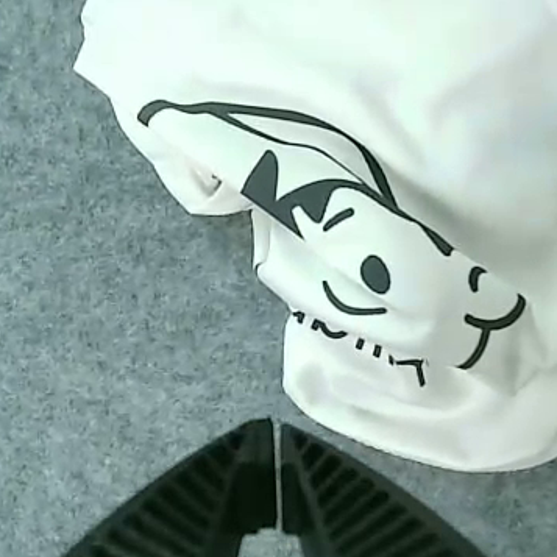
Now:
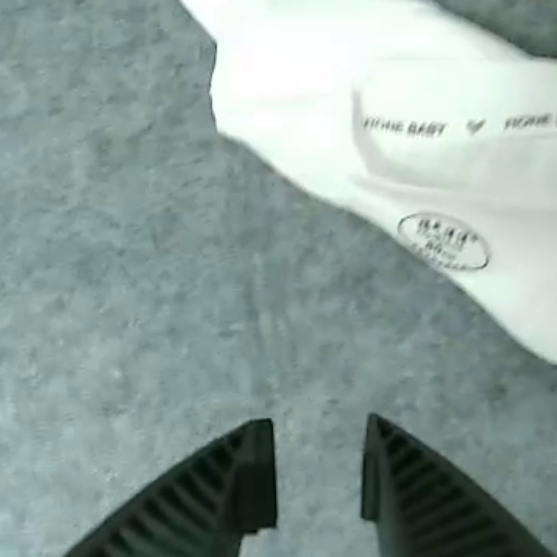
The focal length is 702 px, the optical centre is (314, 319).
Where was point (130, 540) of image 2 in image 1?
on the gripper
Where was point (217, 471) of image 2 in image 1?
on the gripper
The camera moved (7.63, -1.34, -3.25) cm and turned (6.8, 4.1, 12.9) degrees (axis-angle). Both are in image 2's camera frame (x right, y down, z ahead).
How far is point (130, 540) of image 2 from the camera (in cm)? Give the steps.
Same point in image 1: it moves with the camera, so can't triangulate
Depth ~ 9.8 cm
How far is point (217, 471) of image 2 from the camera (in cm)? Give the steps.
Same point in image 1: it moves with the camera, so can't triangulate
Depth ~ 11.7 cm
